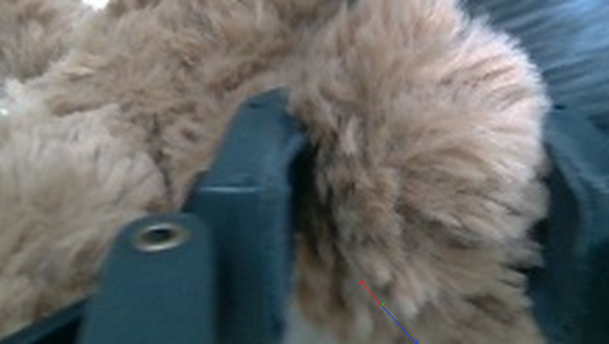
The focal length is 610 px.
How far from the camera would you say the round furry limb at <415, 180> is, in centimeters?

8.6cm.

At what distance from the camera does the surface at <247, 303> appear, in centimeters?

7.7cm.

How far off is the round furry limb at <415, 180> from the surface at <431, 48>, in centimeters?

2.3cm.

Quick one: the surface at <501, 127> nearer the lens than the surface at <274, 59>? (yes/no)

Yes.

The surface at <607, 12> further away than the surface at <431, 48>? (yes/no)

Yes.

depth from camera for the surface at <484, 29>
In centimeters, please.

10.4cm.

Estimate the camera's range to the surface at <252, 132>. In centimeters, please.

9.1cm.

